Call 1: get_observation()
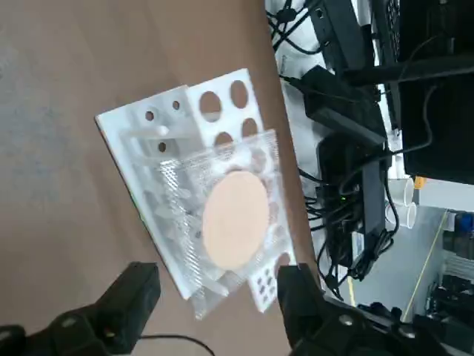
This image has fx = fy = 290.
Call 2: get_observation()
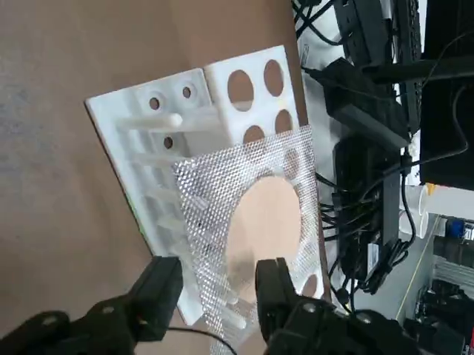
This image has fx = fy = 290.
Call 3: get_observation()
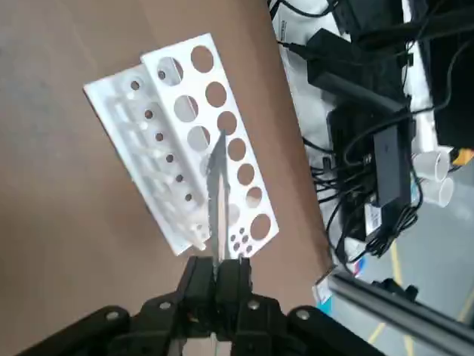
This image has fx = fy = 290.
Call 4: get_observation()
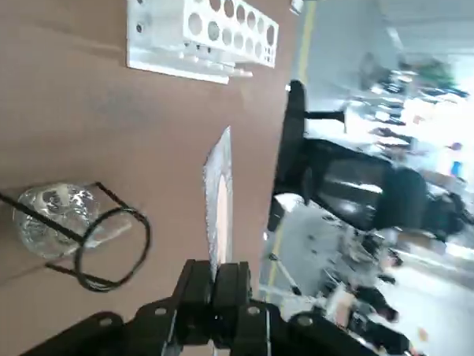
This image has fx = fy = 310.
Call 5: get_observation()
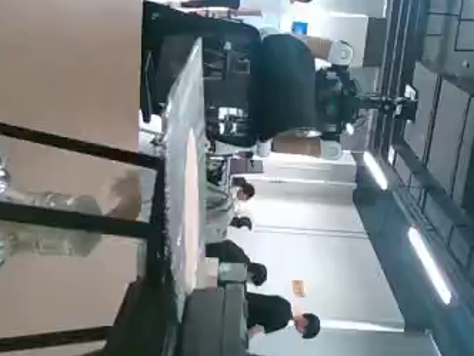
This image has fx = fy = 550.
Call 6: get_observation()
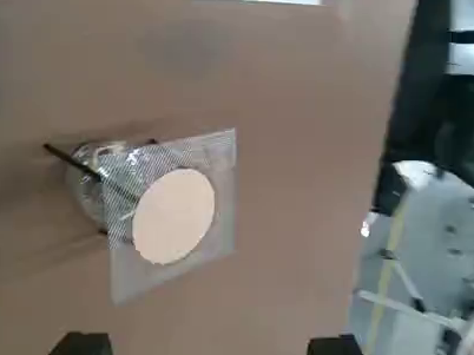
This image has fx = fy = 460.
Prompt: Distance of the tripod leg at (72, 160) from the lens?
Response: roughly 396 mm

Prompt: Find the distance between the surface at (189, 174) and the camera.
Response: roughly 374 mm

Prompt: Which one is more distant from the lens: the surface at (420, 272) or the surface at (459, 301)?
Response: the surface at (459, 301)

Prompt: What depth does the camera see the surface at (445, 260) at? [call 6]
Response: roughly 3878 mm

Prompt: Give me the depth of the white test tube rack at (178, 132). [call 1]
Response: roughly 233 mm

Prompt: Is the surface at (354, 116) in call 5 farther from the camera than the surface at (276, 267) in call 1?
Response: yes

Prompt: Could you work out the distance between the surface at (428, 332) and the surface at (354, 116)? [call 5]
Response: roughly 3919 mm

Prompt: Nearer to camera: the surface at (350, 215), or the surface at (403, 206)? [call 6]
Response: the surface at (350, 215)

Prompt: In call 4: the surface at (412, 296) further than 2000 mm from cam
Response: yes

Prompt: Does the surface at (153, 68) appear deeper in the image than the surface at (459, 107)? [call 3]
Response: no

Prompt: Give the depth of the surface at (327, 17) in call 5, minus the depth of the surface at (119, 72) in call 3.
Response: 5542 mm

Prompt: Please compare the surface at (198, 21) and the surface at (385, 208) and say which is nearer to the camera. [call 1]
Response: the surface at (198, 21)

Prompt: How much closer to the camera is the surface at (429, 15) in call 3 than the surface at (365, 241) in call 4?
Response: 4629 mm

